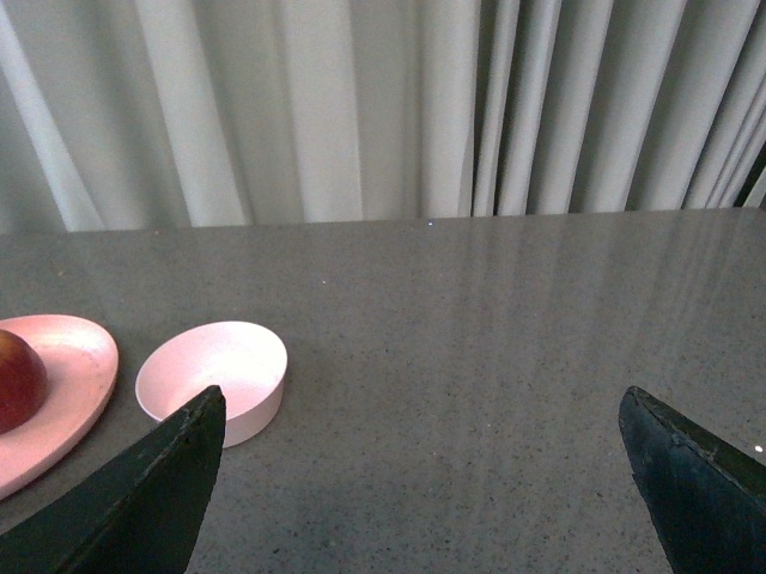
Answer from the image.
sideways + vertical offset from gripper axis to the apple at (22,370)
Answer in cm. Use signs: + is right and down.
-29.8, 17.4
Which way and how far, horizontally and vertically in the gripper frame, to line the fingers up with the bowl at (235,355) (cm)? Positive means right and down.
-14.6, 20.0
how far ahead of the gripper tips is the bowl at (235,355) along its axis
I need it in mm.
275
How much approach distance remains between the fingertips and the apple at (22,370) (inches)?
8.6
